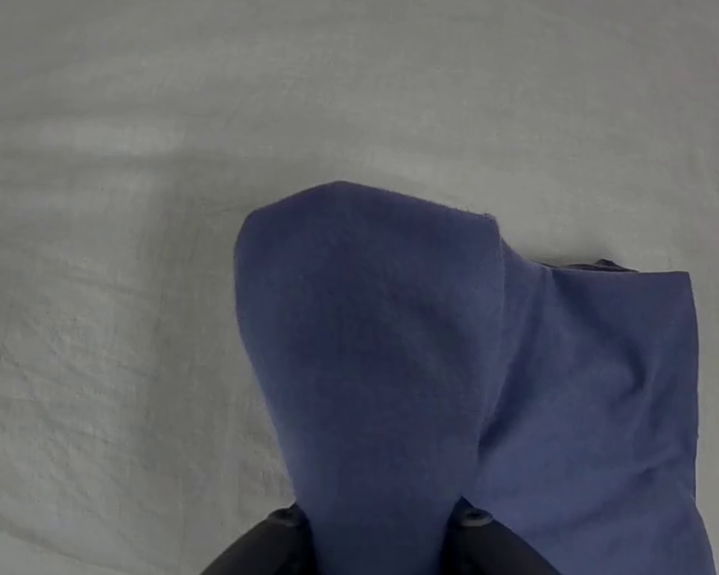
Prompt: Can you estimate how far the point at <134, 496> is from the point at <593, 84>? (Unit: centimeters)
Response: about 37.8cm

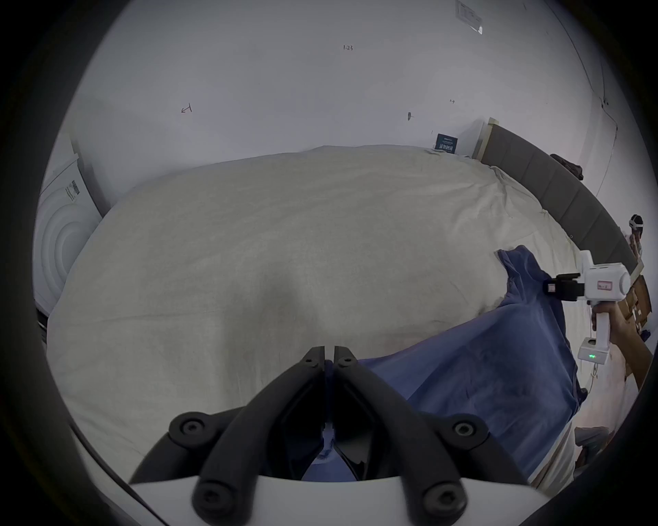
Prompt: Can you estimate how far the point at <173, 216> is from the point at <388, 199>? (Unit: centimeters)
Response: about 54.0cm

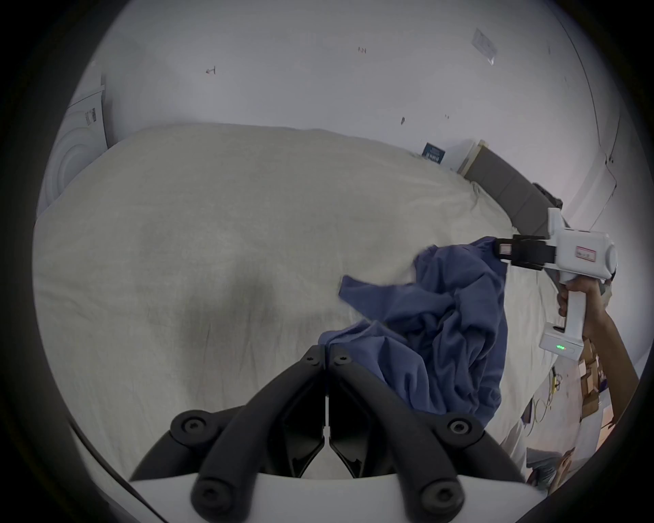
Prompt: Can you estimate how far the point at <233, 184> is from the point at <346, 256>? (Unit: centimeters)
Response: about 26.1cm

